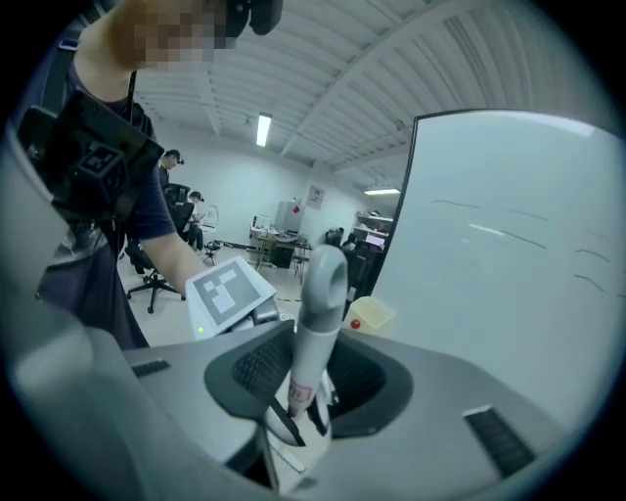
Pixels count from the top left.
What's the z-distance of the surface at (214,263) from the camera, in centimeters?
254.1 cm.
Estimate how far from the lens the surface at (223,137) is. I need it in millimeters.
3021 mm.
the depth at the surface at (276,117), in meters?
2.275 m.
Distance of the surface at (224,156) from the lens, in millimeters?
3167 mm.
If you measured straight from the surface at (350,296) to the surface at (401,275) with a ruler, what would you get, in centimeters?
128.1 cm.
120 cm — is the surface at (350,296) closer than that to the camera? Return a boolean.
False
